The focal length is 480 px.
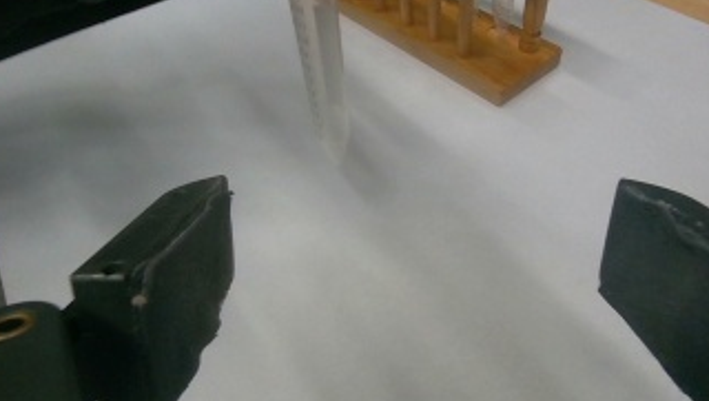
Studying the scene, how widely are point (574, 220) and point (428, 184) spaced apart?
0.274 ft

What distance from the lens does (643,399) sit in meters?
0.20

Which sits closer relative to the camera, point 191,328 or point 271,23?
point 191,328

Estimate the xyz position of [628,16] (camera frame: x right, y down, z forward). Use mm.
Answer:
(222, -149, 375)

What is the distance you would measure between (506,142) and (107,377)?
0.28 metres

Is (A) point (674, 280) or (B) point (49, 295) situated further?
(B) point (49, 295)

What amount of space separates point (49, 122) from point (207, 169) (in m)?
0.14

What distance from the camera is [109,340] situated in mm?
63

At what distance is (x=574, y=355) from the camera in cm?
21.7

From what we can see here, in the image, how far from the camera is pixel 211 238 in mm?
82

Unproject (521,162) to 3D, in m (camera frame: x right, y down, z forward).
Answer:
(0.103, -0.023, 0.291)

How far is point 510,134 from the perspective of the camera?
1.005 ft

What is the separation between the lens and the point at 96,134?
1.127 feet

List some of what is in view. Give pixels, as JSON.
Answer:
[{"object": "wooden rack", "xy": [455, 7]}]

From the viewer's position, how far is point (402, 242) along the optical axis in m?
0.26

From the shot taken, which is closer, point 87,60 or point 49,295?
point 49,295

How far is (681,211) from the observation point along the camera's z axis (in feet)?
0.24

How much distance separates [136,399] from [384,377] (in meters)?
0.17
